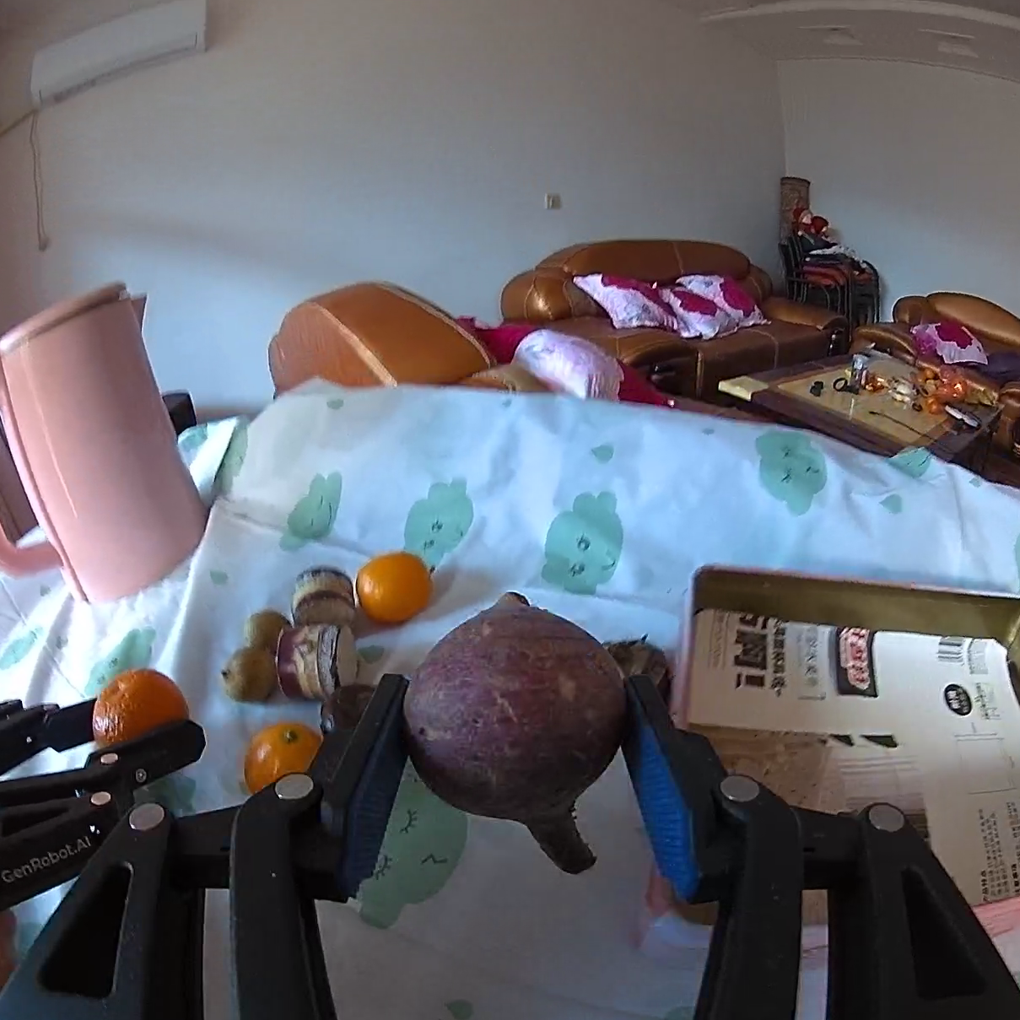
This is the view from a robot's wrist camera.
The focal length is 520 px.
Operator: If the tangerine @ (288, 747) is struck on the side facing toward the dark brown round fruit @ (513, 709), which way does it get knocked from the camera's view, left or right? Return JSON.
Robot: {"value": "left"}
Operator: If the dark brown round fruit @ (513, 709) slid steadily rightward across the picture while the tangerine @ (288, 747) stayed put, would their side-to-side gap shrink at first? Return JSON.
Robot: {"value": "no"}
